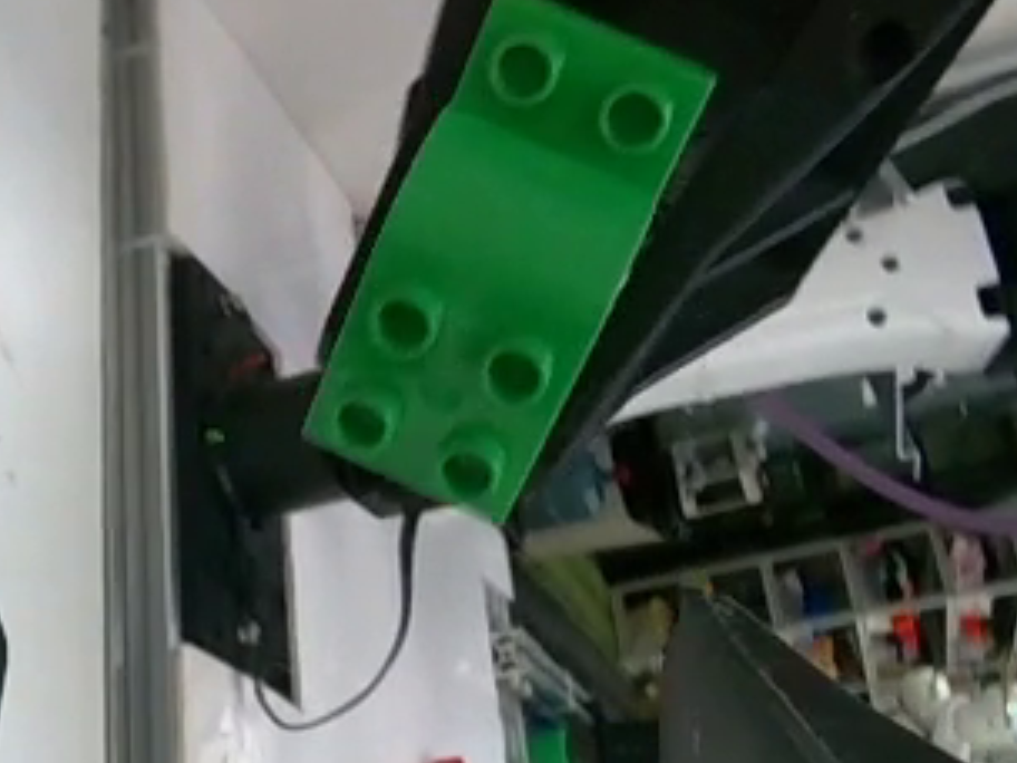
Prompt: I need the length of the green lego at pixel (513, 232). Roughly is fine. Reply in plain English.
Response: The actual length of the green lego at pixel (513, 232) is close to 7 centimetres.

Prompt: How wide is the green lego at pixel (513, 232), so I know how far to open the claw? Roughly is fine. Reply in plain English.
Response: To fit around the green lego at pixel (513, 232), the fingers should spread 3 centimetres.

